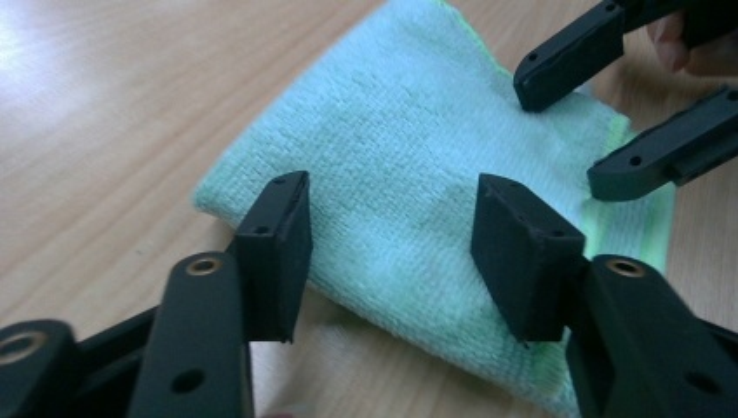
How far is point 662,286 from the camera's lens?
0.063 metres

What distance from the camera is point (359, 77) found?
0.117 metres

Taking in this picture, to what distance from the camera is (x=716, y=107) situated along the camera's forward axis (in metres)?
0.102

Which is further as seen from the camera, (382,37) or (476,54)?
(476,54)

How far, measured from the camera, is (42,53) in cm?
16.1

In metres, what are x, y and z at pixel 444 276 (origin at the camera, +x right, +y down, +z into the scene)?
(0.019, 0.017, 0.095)

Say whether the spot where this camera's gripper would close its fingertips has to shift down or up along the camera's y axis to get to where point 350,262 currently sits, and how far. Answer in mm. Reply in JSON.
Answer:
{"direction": "down", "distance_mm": 18}

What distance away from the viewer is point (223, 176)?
98 millimetres

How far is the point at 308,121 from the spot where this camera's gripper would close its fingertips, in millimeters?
30

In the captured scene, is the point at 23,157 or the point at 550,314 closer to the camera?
the point at 550,314

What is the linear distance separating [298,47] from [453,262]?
134 millimetres

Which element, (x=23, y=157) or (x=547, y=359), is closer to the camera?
(x=547, y=359)

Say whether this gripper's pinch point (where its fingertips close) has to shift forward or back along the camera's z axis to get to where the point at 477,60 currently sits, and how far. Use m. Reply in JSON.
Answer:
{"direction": "forward", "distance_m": 0.044}

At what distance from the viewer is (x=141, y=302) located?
0.360 feet

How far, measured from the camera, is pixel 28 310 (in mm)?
106

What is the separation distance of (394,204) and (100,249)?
9.3 centimetres

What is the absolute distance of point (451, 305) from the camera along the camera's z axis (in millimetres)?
91

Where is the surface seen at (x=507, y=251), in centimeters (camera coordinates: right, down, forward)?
(3.0, 0.9, 8.1)

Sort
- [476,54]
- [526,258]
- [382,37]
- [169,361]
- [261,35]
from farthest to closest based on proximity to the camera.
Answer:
[261,35], [476,54], [382,37], [526,258], [169,361]

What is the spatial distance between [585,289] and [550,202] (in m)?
0.049

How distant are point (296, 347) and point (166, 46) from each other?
14.9cm

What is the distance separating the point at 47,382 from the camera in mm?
50

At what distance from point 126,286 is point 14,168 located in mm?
65

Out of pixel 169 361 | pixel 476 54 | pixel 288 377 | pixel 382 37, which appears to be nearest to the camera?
pixel 169 361

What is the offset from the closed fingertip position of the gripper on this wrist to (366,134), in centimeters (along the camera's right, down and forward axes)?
(-0.5, -1.7, 0.0)

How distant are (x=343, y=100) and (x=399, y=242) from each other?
4.5 cm

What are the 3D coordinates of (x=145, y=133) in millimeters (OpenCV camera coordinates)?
(-85, -29, 143)
